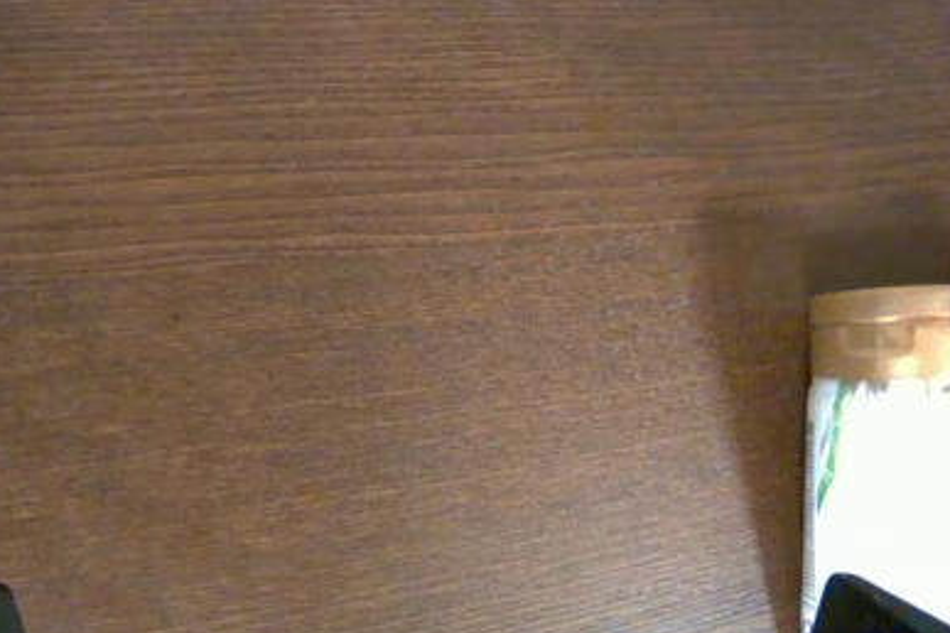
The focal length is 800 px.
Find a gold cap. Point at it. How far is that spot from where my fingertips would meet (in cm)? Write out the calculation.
Where the fingertips would meet: pixel (416, 625), depth ≈ 9.5 cm
Gold cap: pixel (899, 329), depth ≈ 23.6 cm
Ahead = object depth - fingertip depth = 23.6 - 9.5 = 14.1 cm
Right of the fingertips ≈ 14.3 cm
Down from the fingertips ≈ -3.8 cm
Total distance = √(ahead² + right² + down²) = √(14.1² + 14.3² + (-3.8)²) = 20.4 cm
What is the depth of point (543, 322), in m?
0.26
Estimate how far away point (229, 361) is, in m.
0.24
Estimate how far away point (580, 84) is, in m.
0.27
